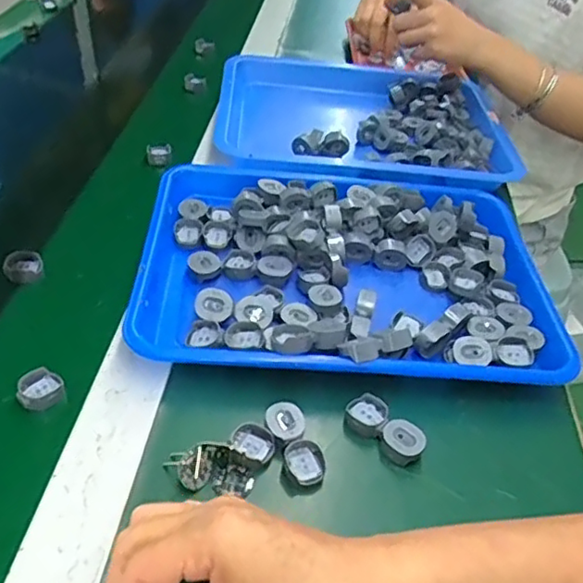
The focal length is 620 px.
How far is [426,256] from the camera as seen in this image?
54.2 centimetres

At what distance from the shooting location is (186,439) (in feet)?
1.331

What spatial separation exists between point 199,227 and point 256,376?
16.6cm

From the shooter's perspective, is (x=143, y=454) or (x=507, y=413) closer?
(x=143, y=454)

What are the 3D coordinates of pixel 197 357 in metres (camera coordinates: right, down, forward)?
(-0.065, 0.046, 0.429)

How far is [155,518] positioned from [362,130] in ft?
1.727

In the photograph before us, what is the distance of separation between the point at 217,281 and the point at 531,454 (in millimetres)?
268

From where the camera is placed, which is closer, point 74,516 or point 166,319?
point 74,516

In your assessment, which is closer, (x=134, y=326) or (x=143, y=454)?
(x=143, y=454)

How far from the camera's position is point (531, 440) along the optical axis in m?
0.435

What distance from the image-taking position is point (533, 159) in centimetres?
85.7

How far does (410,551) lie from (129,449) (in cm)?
18.9

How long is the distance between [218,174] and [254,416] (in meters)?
0.260

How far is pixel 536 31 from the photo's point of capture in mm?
773

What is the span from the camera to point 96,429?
402 millimetres

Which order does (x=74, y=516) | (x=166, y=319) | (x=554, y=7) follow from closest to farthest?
(x=74, y=516) → (x=166, y=319) → (x=554, y=7)

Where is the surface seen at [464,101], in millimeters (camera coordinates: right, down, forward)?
(216, -238, 776)

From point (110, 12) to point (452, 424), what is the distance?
192.5 centimetres

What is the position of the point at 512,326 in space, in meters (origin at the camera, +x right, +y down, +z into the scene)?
(0.173, 0.027, 0.487)

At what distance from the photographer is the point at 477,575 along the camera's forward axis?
292mm

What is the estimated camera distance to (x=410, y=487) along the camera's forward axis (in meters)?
0.396

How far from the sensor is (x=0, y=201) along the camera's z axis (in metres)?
1.512

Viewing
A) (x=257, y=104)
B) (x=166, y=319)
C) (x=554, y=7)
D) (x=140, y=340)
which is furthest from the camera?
(x=257, y=104)
